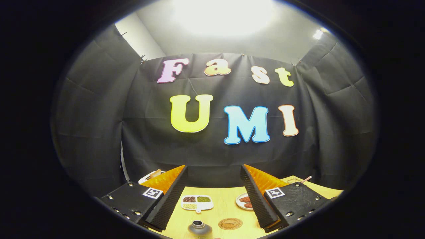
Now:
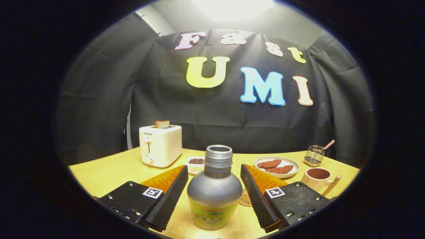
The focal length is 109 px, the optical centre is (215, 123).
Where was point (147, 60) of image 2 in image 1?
[132, 92]
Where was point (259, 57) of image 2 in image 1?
[243, 89]
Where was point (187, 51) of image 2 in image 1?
[170, 85]
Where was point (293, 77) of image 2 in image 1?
[279, 107]
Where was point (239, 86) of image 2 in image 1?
[223, 128]
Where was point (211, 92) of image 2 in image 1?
[196, 135]
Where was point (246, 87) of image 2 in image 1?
[230, 129]
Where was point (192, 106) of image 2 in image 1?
[179, 149]
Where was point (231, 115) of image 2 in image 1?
[217, 157]
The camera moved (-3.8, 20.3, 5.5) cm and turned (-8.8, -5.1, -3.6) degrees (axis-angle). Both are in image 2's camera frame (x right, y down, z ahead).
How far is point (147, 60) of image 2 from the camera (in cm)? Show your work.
Match in image 1: (132, 92)
Lens distortion: too large to triangulate
Depth by eye ≈ 66.4 cm
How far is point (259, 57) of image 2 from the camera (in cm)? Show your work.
Match in image 1: (243, 89)
Lens distortion: too large to triangulate
Depth by eye ≈ 65.3 cm
